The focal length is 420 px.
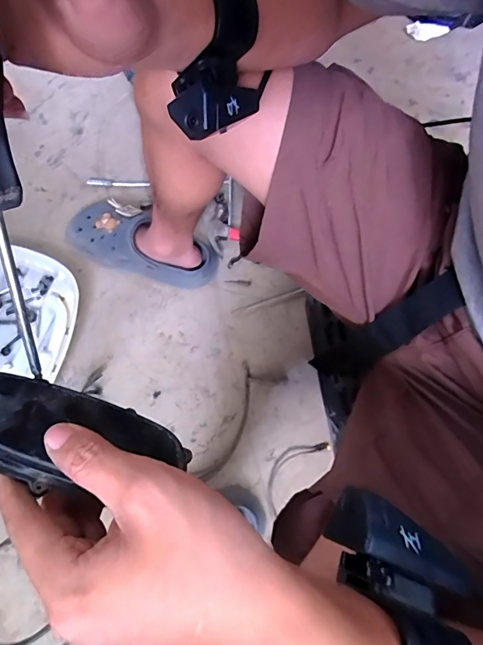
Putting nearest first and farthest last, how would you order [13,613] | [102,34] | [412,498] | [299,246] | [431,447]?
1. [102,34]
2. [412,498]
3. [431,447]
4. [299,246]
5. [13,613]

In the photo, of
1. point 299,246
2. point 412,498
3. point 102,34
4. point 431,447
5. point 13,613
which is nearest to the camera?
point 102,34

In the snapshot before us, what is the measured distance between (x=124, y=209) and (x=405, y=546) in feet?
2.09

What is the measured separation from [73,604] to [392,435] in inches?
11.77

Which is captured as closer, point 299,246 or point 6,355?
point 299,246

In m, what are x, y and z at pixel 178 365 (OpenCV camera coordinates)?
(-0.110, 0.068, 0.705)

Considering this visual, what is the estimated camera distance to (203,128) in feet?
0.85

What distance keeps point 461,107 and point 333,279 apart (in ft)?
2.39

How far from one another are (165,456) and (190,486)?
0.154 ft

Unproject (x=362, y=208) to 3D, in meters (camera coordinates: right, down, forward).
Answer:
(0.104, -0.102, 0.378)

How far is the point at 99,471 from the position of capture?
180mm

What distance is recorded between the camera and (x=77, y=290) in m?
0.69

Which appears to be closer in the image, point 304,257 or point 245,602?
point 245,602

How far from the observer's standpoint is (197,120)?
0.26m

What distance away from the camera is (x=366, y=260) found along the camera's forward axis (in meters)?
0.40

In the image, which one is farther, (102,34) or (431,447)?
(431,447)

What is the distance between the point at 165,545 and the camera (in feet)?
0.54

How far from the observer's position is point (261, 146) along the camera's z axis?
36.1cm

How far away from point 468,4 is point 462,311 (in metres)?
0.22

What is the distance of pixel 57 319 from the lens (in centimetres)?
67.5

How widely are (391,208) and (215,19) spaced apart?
0.22 metres

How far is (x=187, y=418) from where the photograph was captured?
682mm

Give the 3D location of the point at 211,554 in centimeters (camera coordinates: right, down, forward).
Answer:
(-1.3, 8.8, 17.0)
